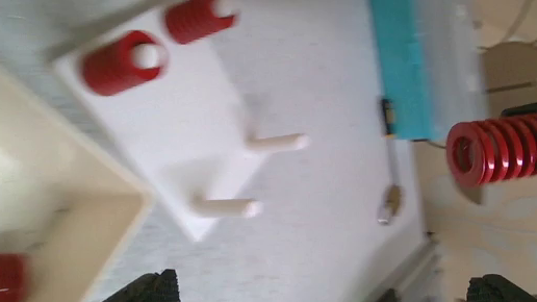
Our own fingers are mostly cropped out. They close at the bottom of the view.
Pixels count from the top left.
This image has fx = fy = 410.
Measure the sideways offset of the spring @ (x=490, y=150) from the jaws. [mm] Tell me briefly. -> Looks like 64 mm to the right.
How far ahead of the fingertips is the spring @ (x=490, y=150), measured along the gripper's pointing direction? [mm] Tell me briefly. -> Around 75 mm to go.
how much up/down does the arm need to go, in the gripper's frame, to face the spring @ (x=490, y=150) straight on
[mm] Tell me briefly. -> I'd say 4 mm up.
